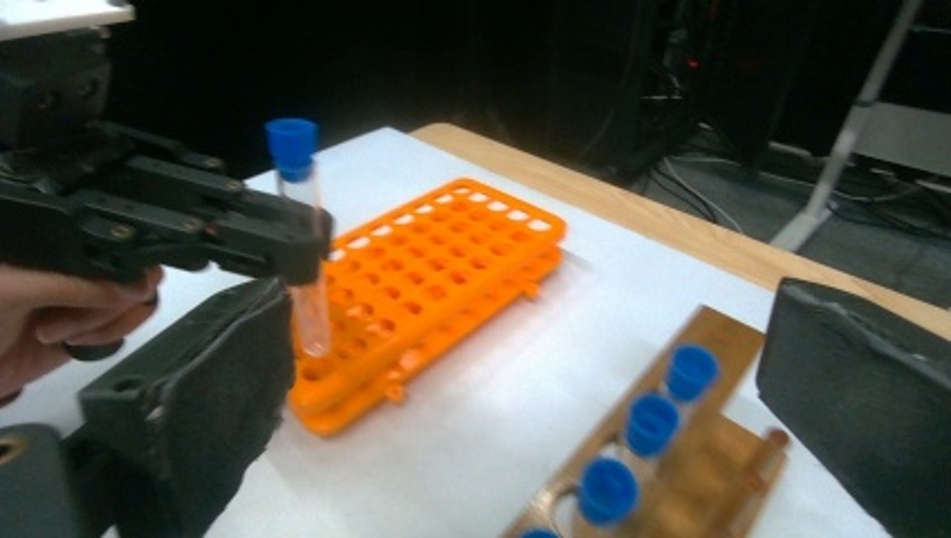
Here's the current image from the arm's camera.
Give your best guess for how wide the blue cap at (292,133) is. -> 0.6 in
